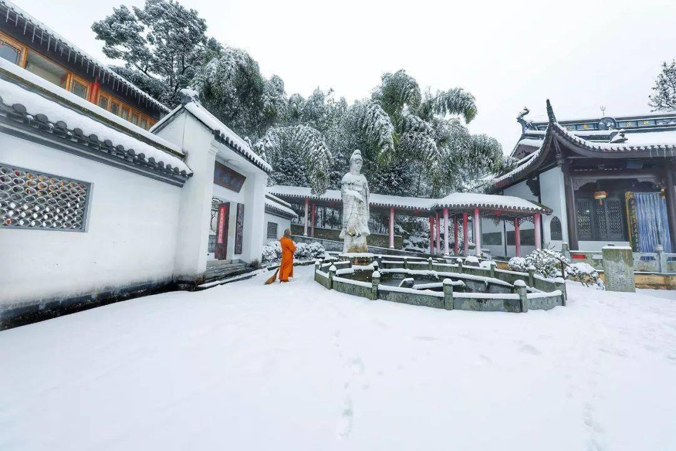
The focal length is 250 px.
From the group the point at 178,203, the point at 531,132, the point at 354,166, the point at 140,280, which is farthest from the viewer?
the point at 531,132

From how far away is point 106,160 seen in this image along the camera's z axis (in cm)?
423

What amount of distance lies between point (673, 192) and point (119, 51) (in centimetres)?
2858

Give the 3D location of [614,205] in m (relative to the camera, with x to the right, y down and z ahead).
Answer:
(12.23, -0.90, 10.88)

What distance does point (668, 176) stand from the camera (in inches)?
374

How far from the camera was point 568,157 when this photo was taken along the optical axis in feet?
33.6

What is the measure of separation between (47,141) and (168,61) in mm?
16895

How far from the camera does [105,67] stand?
8.11 metres

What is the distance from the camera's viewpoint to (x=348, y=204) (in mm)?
8750

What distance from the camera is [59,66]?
739 centimetres

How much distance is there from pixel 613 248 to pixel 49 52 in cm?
1617

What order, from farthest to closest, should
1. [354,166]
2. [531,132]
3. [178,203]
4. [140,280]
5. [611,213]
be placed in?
[531,132], [611,213], [354,166], [178,203], [140,280]

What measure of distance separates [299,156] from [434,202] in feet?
28.4

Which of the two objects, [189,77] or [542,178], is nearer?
[542,178]

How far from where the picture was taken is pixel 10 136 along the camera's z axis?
3207 mm

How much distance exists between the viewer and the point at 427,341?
2941mm

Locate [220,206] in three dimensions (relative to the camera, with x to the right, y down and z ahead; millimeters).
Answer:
(-3996, -650, 8391)

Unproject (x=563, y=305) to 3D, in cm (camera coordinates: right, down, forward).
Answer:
(411, 147, 450)

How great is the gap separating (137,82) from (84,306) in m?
15.5

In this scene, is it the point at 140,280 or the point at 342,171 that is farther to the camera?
the point at 342,171

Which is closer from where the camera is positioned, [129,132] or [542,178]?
[129,132]

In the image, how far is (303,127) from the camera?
14.8 metres

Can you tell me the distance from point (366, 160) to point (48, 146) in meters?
14.1
